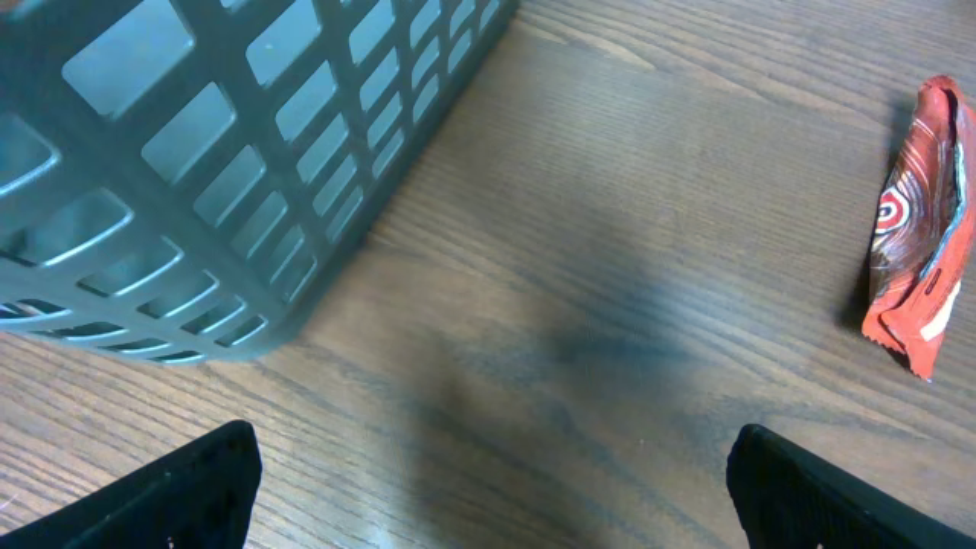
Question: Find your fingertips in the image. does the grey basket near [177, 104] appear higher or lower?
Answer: higher

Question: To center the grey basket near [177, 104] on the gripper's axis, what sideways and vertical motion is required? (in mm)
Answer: 66 millimetres to the left / 59 millimetres up

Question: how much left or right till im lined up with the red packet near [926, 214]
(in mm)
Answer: 218 millimetres to the right

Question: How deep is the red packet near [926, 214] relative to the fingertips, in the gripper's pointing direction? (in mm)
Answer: 163 millimetres

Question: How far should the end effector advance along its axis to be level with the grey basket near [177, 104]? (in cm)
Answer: 3.9 centimetres

